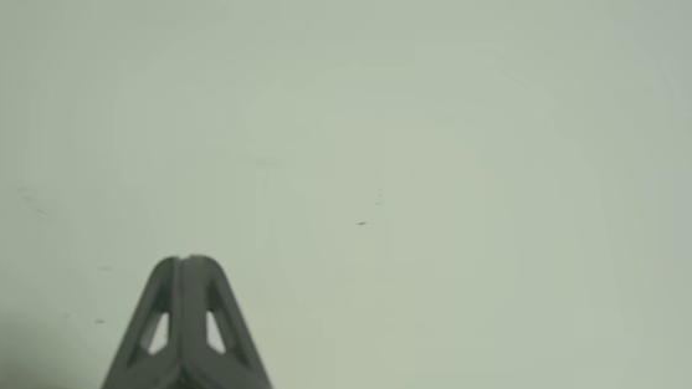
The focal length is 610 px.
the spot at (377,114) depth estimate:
660 millimetres
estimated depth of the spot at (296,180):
678 millimetres
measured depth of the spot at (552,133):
699 millimetres
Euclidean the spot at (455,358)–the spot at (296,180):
334 millimetres
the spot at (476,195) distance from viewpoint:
723 millimetres
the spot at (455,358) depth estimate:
827 millimetres
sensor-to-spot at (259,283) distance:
735 millimetres
